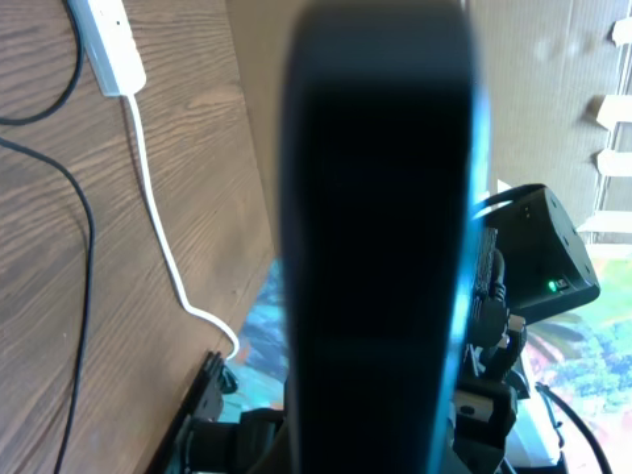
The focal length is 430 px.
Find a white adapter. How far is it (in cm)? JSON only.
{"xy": [108, 46], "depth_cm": 44.2}
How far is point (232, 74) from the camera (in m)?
0.841
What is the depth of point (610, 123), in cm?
86.2
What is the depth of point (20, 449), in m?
0.357
